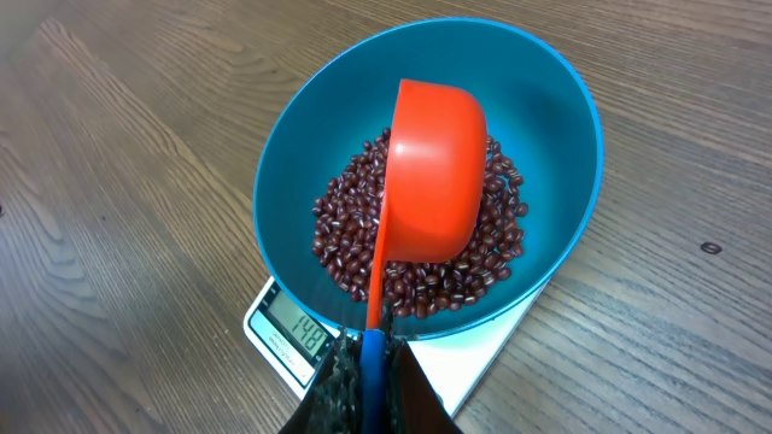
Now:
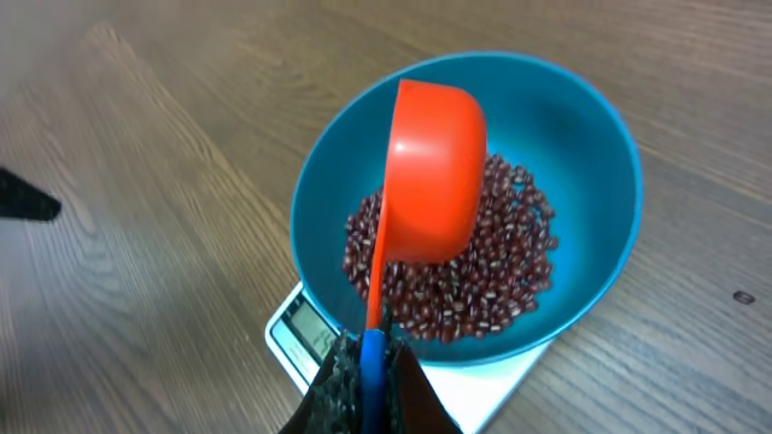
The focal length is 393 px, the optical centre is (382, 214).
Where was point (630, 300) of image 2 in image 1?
[603, 260]
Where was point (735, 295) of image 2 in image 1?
[702, 247]
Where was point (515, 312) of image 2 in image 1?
[489, 281]
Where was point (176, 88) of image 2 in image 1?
[135, 82]
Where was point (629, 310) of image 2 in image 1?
[602, 270]
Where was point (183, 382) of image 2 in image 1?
[165, 382]
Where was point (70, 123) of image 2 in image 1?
[25, 127]
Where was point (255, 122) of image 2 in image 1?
[218, 111]
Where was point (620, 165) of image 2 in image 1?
[581, 123]
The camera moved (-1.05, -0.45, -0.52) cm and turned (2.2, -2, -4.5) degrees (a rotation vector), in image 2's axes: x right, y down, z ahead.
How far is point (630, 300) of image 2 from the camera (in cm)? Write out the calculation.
Same point in image 1: (603, 260)
Lens distortion: small
Corrected for the turn = (603, 260) rotated by (-2.2, 2, 4.5) degrees = (618, 295)
Shift in x = 618 - 630 = -12 px
Pixels from centre = 618 - 382 = 236 px
Depth = (focal length × move right - pixels from centre × move ahead) / shift = (393 × (-1.05) - 236 × (-0.52)) / (-12) = (-412.65 - (-122.72)) / (-12) = -289.93 / (-12) = 24.2 cm
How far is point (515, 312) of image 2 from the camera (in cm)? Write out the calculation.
Same point in image 1: (489, 281)
Lens distortion: small
Corrected for the turn = (489, 281) rotated by (-2.2, 2, 4.5) degrees = (498, 306)
Shift in x = 498 - 515 = -17 px
Pixels from centre = 498 - 382 = 116 px
Depth = (focal length × move right - pixels from centre × move ahead) / shift = (393 × (-1.05) - 116 × (-0.52)) / (-17) = (-412.65 - (-60.32)) / (-17) = -352.33 / (-17) = 20.7 cm
